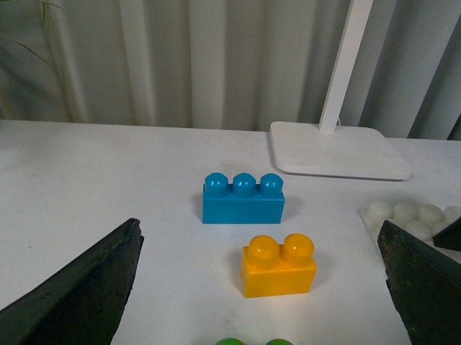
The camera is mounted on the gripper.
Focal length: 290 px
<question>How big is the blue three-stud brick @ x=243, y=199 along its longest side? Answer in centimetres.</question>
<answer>The length of the blue three-stud brick @ x=243, y=199 is about 9.6 cm.</answer>
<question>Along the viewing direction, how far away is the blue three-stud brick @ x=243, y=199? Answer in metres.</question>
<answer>The depth of the blue three-stud brick @ x=243, y=199 is 0.333 m.</answer>
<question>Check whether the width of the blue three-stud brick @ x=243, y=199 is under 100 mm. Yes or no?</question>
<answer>Yes.</answer>
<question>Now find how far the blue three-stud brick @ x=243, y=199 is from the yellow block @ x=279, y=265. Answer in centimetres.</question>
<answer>distance from the yellow block @ x=279, y=265 to the blue three-stud brick @ x=243, y=199 is roughly 9.9 cm</answer>
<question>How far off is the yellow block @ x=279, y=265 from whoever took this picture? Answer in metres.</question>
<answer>The depth of the yellow block @ x=279, y=265 is 0.255 m.</answer>
